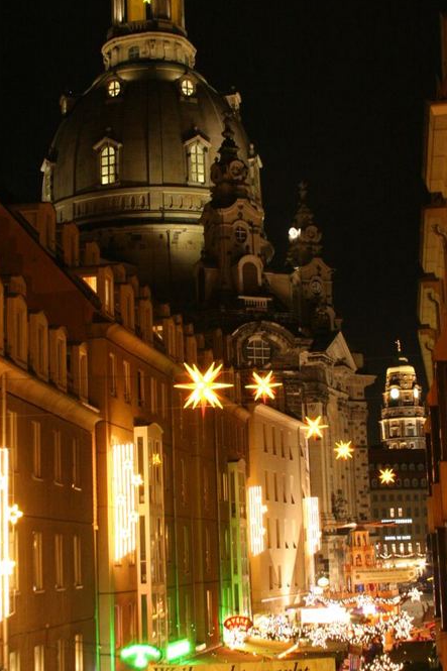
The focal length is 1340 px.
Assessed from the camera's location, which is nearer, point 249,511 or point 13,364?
point 13,364

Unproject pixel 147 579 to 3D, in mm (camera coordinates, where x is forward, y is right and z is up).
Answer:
(41426, -2314, -7454)

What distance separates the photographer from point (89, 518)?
1495 inches

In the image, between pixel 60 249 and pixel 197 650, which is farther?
pixel 197 650

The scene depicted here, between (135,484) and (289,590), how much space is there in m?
36.4

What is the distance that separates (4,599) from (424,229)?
12144 mm

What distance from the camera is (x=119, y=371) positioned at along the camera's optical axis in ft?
138

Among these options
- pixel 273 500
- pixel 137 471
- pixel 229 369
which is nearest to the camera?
pixel 137 471

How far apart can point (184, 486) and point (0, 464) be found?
70.4ft

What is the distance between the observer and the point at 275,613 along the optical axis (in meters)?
71.4

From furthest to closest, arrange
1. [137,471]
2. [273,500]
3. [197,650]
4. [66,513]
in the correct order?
[273,500]
[197,650]
[137,471]
[66,513]

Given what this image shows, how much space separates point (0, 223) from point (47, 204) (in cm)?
531

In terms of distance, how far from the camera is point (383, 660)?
43.9 m

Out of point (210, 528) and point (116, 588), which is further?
point (210, 528)

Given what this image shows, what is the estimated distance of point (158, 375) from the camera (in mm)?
47927

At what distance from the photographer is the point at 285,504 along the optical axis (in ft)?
251

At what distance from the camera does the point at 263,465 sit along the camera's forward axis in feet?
229

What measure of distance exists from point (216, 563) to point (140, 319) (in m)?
13.3

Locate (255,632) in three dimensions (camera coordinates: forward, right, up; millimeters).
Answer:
(53593, 1273, -11691)

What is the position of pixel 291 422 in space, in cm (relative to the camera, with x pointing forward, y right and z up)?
(7803, 391, -501)

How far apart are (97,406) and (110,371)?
81.5 inches

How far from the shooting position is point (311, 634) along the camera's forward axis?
5639 centimetres

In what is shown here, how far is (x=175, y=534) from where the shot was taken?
47.3 meters
